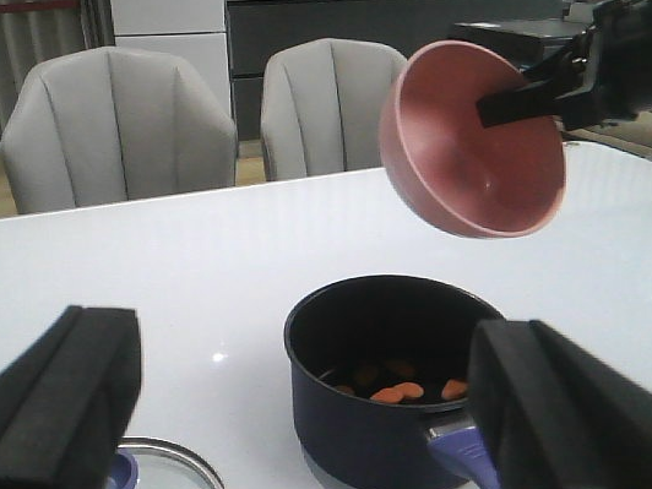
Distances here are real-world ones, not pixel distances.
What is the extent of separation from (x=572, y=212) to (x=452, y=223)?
0.59 metres

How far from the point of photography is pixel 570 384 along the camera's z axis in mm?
89

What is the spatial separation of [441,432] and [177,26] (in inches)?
120.69

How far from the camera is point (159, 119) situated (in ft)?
4.43

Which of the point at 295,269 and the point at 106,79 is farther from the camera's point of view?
the point at 106,79

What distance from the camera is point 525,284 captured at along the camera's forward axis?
27.23 inches

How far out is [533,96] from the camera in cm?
38.7

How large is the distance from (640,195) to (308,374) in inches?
29.02

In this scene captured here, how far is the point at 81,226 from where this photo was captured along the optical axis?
2.764 feet

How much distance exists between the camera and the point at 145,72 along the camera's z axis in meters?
1.34

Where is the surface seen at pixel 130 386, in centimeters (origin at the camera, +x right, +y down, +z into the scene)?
(-3.3, 2.4, 10.3)

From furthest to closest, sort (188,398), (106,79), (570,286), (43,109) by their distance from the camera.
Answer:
(106,79)
(43,109)
(570,286)
(188,398)

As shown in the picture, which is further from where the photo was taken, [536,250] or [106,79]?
[106,79]

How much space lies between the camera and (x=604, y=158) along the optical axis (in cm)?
109.6

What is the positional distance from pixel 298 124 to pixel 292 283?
792 mm

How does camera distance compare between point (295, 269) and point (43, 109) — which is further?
point (43, 109)

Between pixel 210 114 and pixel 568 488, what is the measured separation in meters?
1.31

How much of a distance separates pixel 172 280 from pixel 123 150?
767 millimetres

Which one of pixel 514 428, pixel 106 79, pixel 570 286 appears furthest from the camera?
pixel 106 79

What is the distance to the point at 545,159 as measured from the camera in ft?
1.32

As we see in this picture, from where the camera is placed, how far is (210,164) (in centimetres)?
134.6

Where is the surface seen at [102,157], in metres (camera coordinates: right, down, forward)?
(-0.505, -0.196, 1.340)

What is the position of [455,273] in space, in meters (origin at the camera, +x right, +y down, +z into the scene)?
(0.152, 0.034, 0.717)
